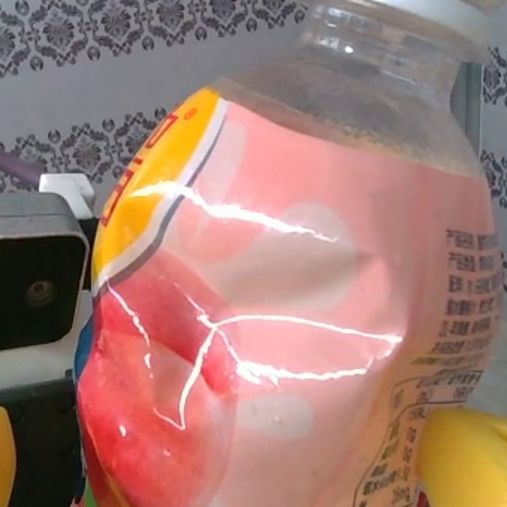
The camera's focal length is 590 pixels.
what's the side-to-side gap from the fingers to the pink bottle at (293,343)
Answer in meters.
0.009 m right
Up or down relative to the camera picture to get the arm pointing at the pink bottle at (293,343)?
up
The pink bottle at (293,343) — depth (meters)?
approximately 0.073 m
